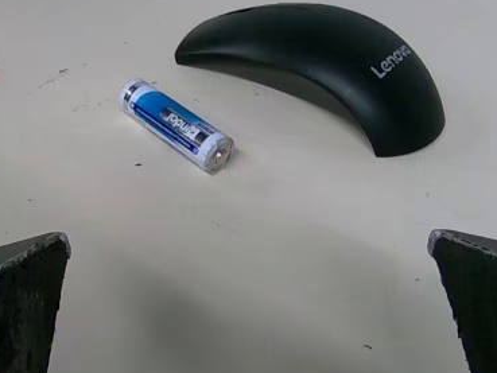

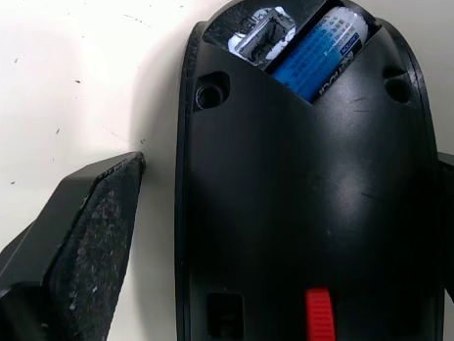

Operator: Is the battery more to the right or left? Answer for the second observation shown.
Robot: right
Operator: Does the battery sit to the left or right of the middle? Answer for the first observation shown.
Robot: left
